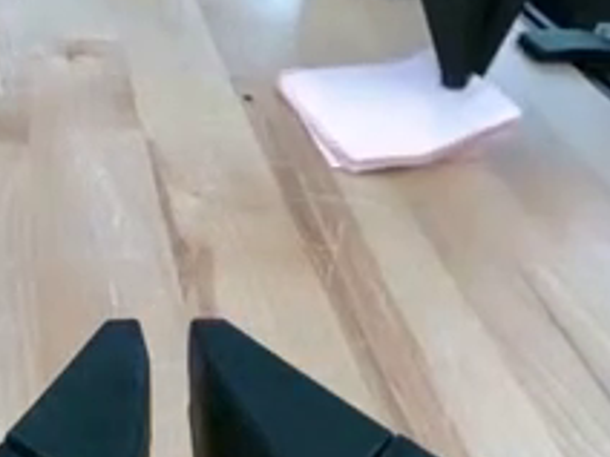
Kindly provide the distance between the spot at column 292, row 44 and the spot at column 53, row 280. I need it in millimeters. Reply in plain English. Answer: The direct distance between the spot at column 292, row 44 and the spot at column 53, row 280 works out to 231 millimetres.
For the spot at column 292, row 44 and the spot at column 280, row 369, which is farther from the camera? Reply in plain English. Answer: Of the spot at column 292, row 44 and the spot at column 280, row 369, the camera is farther from the spot at column 292, row 44.
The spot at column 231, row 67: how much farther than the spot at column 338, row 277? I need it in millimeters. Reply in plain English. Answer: From the viewpoint, the spot at column 231, row 67 is farther than the spot at column 338, row 277 by approximately 120 millimetres.
